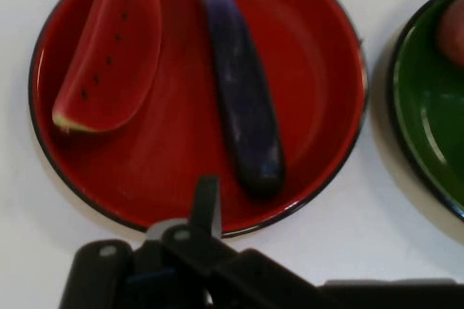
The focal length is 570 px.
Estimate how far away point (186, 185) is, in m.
0.412
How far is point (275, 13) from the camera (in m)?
0.465
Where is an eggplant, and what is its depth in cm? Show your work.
Location: (248, 117)
Endpoints: (215, 78), (263, 68)
Size in the image = sqrt((263 - 215)^2 + (78 - 68)^2) = 49 px
Real size: about 3.4 cm
Distance from the camera = focal length * real size / size in the image = 570 * 3.4 / 49 = 39.6 cm
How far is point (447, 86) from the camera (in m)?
0.439
